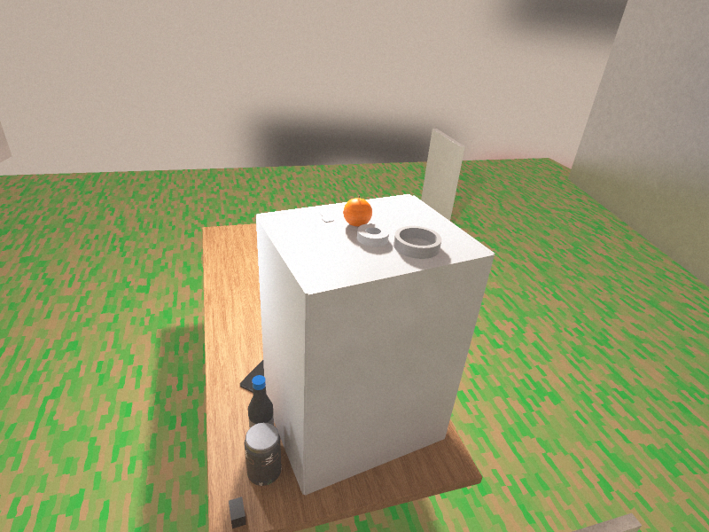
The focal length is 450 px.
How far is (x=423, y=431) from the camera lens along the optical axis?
44.71 inches

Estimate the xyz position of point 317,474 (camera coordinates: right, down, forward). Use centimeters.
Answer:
(-8.4, 47.9, 102.6)

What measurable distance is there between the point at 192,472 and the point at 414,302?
1.649 meters

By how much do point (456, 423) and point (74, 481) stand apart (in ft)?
5.878

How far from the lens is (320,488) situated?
1061 mm

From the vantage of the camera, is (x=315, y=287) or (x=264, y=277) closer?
(x=315, y=287)

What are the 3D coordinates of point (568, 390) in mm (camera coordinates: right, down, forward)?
(1239, 721, 2589)

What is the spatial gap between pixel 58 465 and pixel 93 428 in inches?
8.04

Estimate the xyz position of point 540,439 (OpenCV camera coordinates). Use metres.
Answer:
(0.949, 0.885, 2.285)

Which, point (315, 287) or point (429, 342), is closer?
point (315, 287)

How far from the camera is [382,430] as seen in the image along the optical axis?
105.1cm

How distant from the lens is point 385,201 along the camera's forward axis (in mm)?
1094

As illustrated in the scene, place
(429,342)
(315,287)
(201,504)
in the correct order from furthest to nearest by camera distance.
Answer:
1. (201,504)
2. (429,342)
3. (315,287)

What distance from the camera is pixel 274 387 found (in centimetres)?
112.9

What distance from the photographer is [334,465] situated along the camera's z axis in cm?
103.6

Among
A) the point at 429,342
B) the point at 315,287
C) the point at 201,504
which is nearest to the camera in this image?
the point at 315,287

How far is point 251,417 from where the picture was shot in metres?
1.065

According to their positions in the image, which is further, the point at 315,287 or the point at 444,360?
the point at 444,360

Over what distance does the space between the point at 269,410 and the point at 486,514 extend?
1.370 m

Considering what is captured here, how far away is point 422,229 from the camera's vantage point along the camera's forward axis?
3.045 ft

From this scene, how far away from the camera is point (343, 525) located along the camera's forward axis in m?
1.852

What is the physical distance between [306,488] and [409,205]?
2.314 feet

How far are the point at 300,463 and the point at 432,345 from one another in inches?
15.66
